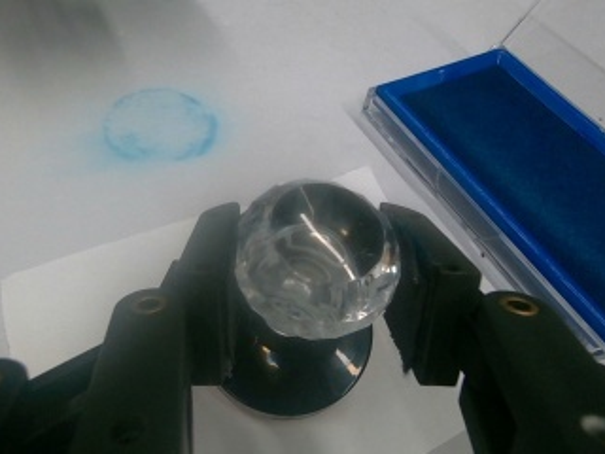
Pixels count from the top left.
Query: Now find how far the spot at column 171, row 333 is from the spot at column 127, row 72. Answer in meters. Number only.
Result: 0.169
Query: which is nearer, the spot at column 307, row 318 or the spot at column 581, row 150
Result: spot at column 307, row 318
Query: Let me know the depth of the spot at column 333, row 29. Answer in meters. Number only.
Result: 0.235
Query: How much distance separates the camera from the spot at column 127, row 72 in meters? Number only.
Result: 0.191
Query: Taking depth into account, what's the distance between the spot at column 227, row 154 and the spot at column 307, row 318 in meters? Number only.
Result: 0.112
